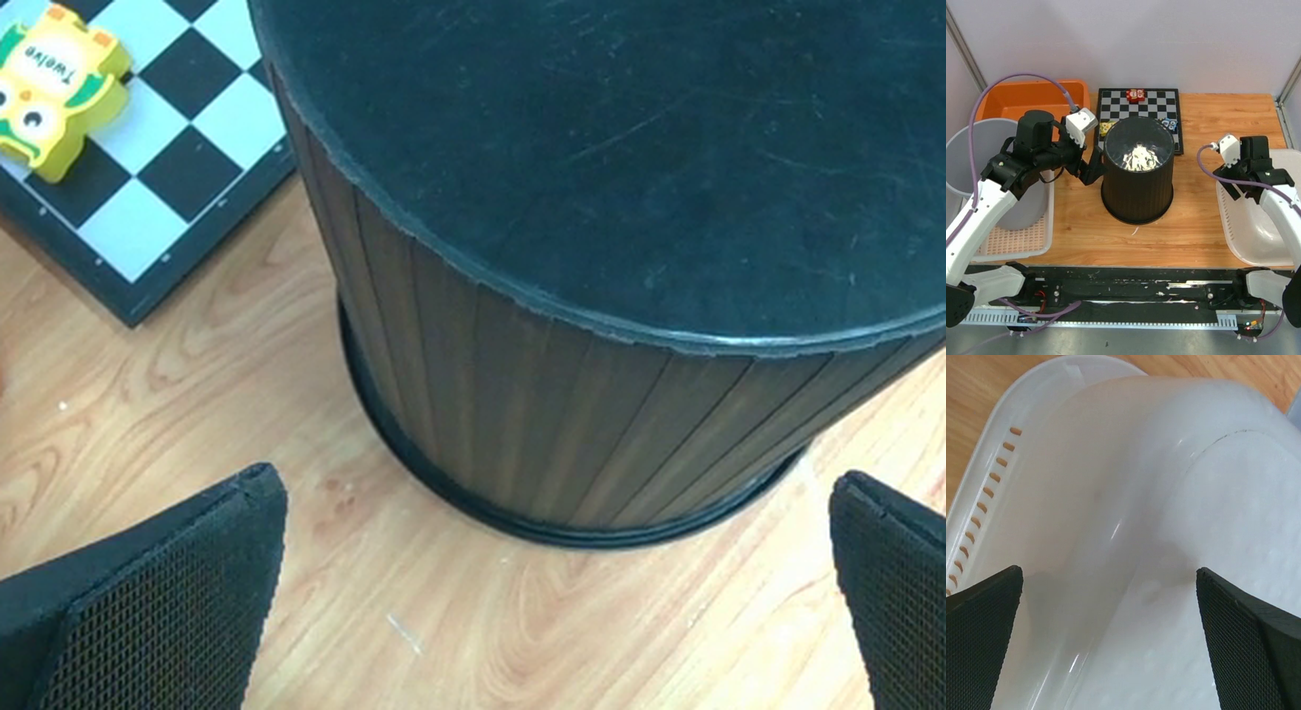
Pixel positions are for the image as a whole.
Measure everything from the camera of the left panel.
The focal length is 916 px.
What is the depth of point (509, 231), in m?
0.155
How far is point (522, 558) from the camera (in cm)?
40.8
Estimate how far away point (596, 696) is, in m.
0.397
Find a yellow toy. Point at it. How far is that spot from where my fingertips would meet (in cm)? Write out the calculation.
Where the fingertips would meet: pixel (554, 481), depth ≈ 14.9 cm
Yellow toy: pixel (45, 92), depth ≈ 39.8 cm
Forward = object depth − fingertip depth = 39.8 − 14.9 = 24.9 cm
Right of the fingertips ≈ -22.5 cm
Down from the fingertips ≈ -14.0 cm
Distance = √(forward² + right² + down²) = √(24.9² + (-22.5)² + (-14.0)²) = 36.4 cm
